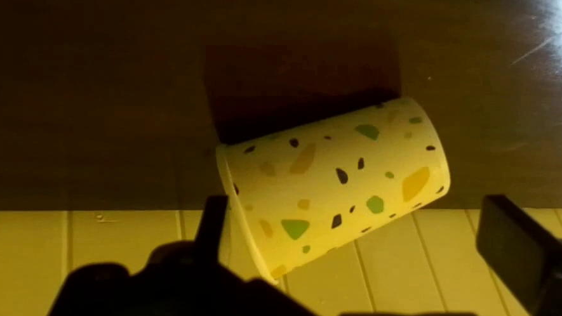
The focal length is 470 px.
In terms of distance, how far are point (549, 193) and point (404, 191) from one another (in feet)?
1.164

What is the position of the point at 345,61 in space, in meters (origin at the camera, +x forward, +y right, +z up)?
(0.229, 0.032, 0.047)

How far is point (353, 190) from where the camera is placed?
0.231m

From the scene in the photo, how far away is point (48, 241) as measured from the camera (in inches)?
12.36

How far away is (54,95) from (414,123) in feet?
0.581

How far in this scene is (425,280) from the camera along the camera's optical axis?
0.458m

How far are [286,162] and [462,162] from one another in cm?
21.0

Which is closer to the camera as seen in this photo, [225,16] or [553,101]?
[225,16]

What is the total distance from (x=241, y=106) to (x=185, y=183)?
0.306 ft

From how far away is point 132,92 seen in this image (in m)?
0.217

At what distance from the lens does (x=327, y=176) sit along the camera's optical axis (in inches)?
8.96

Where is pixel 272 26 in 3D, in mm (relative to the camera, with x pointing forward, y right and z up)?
(194, -4, 55)

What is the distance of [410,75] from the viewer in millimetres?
252

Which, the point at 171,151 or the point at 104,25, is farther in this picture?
the point at 171,151

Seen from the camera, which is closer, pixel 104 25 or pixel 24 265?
pixel 104 25

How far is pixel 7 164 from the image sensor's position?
0.250m

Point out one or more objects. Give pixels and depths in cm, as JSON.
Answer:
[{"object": "cup", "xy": [336, 183], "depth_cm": 22.8}]

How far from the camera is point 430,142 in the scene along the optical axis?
0.245m
